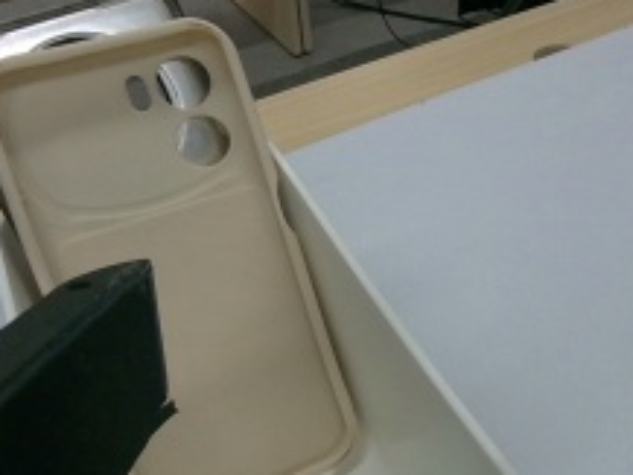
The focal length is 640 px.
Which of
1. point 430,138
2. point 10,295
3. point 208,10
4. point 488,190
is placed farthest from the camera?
point 208,10

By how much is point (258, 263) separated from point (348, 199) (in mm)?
132

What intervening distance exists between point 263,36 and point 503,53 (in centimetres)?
151.3

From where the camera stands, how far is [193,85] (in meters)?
0.23

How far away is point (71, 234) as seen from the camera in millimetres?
224

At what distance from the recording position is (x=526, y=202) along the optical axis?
343 millimetres

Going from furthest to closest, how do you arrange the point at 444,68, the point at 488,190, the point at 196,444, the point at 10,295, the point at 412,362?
the point at 444,68, the point at 488,190, the point at 196,444, the point at 10,295, the point at 412,362

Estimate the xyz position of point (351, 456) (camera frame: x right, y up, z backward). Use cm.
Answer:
(1.4, -8.5, -24.6)

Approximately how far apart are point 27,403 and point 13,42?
181 millimetres

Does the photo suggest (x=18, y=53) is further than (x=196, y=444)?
No

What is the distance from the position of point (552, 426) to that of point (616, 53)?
324 mm

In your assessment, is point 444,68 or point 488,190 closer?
point 488,190

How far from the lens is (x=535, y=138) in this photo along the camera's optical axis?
1.261 ft

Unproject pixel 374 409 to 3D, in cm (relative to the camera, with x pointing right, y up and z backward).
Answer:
(2.1, -6.1, -22.4)

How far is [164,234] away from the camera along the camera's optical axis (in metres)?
0.23

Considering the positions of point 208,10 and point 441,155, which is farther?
point 208,10

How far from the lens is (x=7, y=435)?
0.07 m

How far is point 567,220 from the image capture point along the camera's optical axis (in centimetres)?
33.0

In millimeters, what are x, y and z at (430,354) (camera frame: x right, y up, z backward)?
(51, -52, -279)

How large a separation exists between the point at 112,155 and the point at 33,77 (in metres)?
0.03

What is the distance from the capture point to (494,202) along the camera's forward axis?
346mm

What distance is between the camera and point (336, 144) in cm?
39.9

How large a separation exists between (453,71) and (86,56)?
0.33 metres
